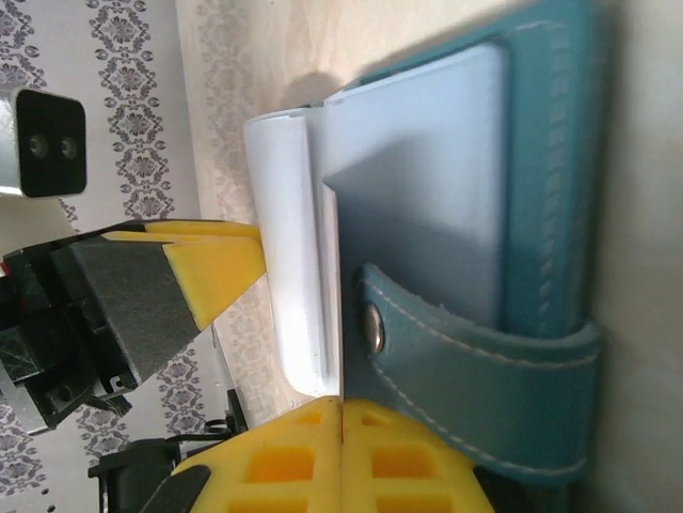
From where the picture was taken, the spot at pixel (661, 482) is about 5.3 centimeters away.
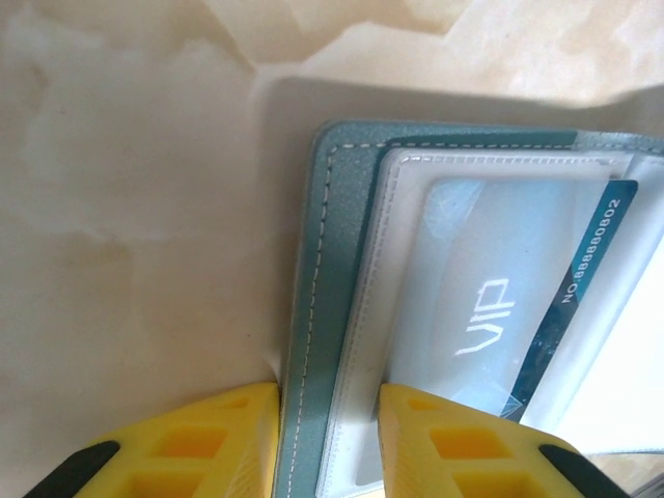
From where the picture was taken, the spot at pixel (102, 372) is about 7.2 centimeters away.
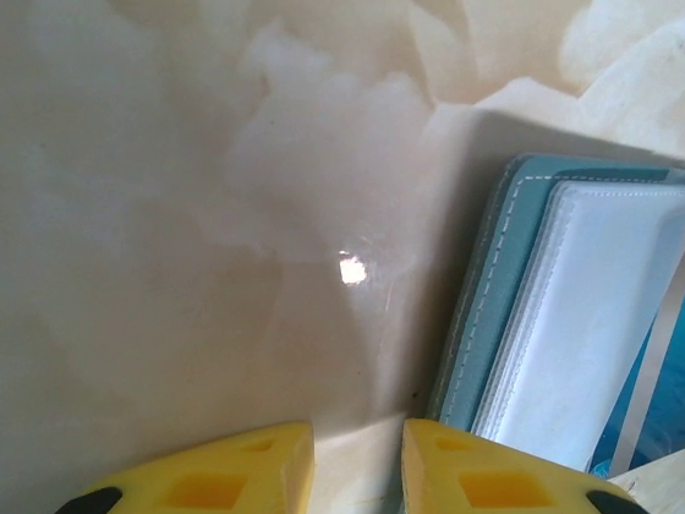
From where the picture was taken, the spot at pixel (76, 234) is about 5.7 centimeters away.
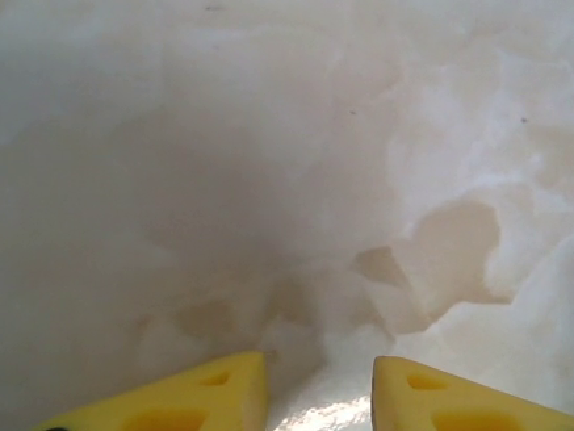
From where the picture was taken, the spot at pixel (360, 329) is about 10.6 centimeters away.
